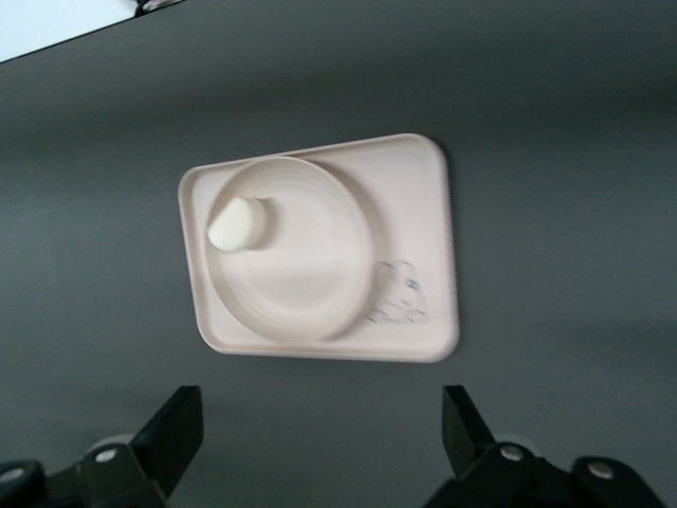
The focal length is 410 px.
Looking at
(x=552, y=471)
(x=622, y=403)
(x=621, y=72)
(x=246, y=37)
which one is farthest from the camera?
(x=246, y=37)

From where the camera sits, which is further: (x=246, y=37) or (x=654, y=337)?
(x=246, y=37)

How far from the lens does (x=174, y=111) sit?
46.8 cm

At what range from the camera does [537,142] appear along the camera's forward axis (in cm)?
34.7

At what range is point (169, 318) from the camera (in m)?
0.513

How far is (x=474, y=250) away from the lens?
1.239 feet

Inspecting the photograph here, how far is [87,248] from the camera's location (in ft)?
1.788

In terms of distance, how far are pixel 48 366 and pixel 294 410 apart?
40.9 centimetres

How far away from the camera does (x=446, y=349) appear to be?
399 millimetres

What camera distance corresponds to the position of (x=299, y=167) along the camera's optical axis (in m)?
0.424

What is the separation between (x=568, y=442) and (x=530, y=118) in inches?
11.67

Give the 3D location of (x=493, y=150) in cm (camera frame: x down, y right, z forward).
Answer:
(-9.2, 13.4, 35.9)

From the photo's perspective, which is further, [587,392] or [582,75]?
[587,392]

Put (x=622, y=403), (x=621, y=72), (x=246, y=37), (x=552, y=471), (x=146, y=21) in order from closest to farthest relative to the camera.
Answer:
(x=552, y=471) < (x=621, y=72) < (x=622, y=403) < (x=246, y=37) < (x=146, y=21)

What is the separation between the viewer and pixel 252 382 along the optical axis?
48.6 cm

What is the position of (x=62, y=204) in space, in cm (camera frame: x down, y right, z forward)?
(-6.9, -37.7, 54.9)

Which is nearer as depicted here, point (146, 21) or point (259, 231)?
point (259, 231)

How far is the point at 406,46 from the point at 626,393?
36.5 centimetres

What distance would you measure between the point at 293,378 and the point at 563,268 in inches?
11.82

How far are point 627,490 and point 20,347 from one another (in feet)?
2.543

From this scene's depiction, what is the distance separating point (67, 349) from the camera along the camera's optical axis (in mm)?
588

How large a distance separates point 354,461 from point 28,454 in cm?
56.4

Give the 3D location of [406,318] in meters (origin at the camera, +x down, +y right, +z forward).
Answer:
(0.062, 0.065, 0.406)
